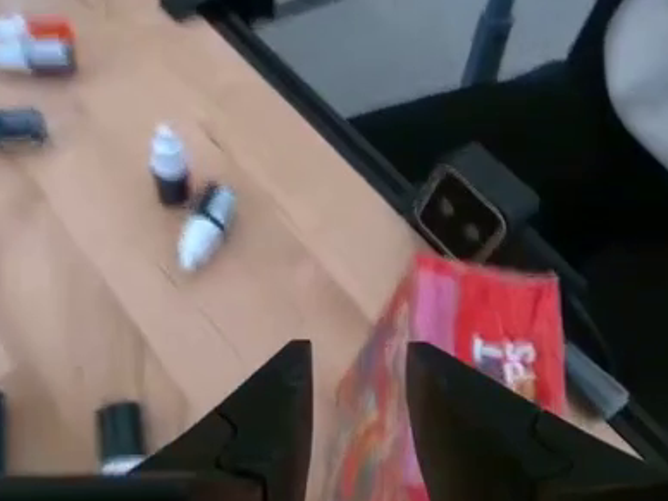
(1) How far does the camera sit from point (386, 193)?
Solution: About 32.0 centimetres.
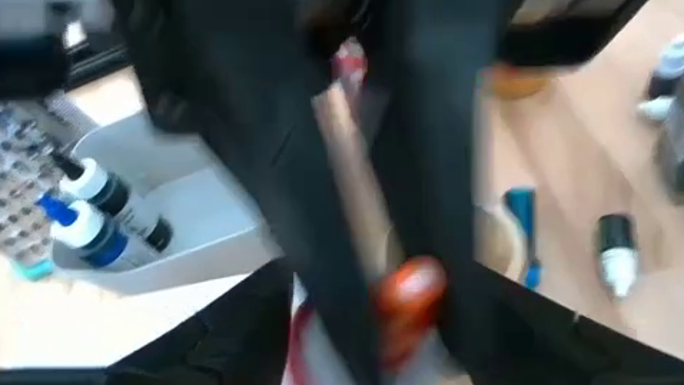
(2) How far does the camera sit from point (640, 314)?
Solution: About 25.8 centimetres.
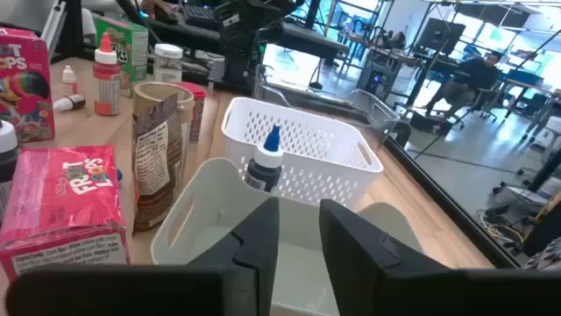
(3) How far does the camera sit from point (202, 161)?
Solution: About 40.4 centimetres.
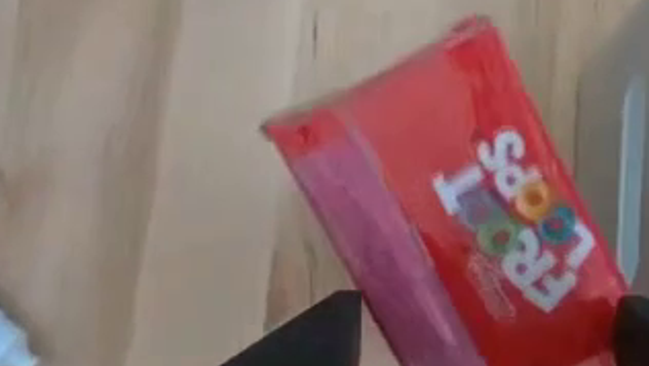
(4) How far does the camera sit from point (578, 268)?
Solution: About 10.5 centimetres.
